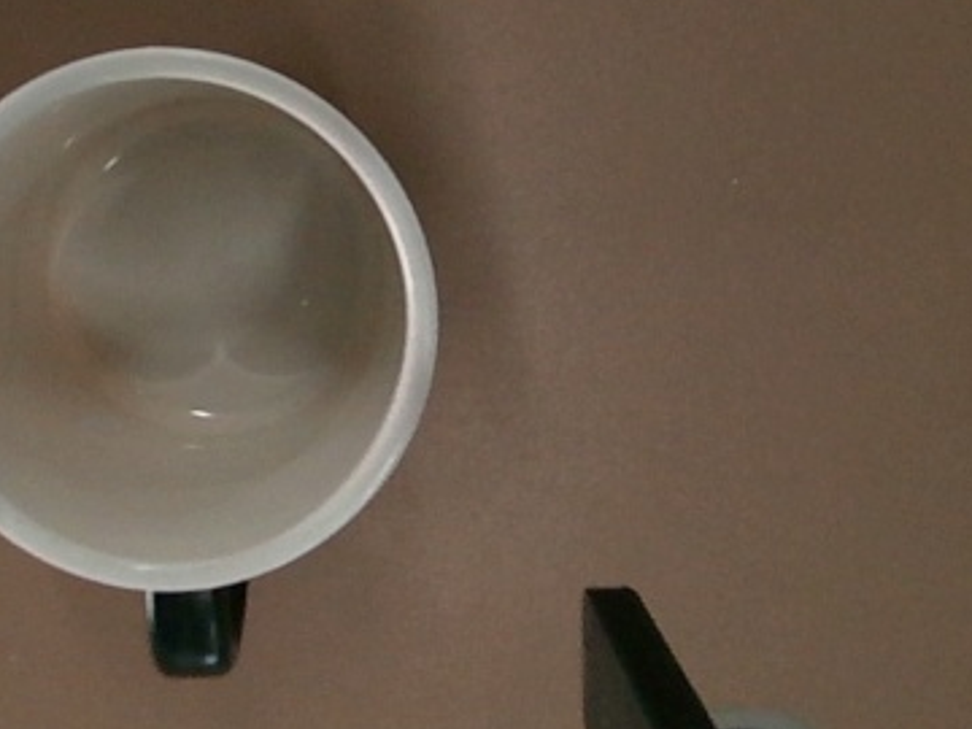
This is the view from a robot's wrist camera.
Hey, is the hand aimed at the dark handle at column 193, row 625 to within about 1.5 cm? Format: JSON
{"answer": false}
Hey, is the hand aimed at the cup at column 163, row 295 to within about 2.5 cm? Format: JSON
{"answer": false}
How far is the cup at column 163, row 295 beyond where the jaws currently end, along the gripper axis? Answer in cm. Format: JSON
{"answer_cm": 10.7}
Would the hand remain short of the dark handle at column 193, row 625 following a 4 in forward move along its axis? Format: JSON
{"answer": false}
